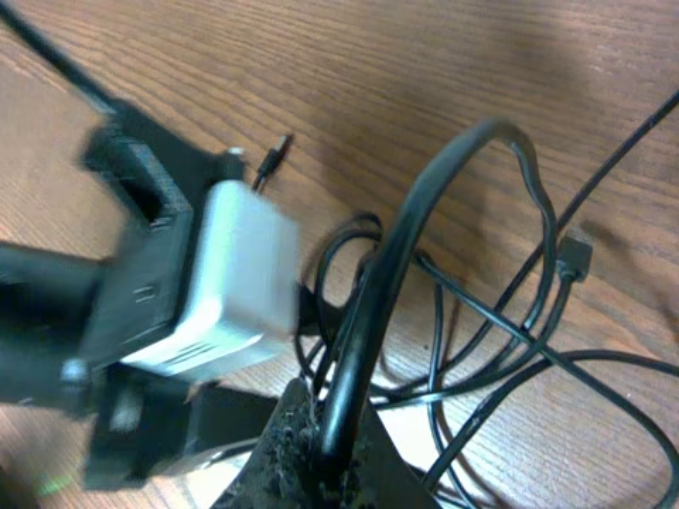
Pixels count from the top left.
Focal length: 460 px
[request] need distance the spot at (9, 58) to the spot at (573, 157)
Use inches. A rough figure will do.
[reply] 25
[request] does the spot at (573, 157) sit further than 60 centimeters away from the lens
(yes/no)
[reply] no
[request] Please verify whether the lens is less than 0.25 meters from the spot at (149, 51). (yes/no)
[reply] no
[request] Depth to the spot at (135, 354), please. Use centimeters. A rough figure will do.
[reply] 13
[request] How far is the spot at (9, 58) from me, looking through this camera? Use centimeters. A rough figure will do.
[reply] 54
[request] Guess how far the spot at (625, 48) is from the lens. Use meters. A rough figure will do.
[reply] 0.26
